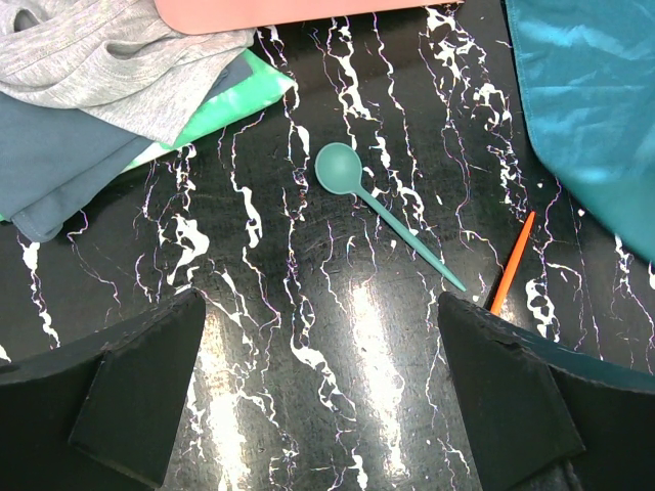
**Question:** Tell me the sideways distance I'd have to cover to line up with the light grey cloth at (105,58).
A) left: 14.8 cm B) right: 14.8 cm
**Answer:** A

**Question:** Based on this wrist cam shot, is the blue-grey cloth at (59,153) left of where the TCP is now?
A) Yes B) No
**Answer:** A

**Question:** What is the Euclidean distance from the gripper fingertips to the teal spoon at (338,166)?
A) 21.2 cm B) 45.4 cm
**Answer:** A

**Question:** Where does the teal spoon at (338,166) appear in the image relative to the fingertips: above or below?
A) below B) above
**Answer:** B

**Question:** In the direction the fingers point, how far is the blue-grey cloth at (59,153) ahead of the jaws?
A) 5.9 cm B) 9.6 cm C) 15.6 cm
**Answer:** C

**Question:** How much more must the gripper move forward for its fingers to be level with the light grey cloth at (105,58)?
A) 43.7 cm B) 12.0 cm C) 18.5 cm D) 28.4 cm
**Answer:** C

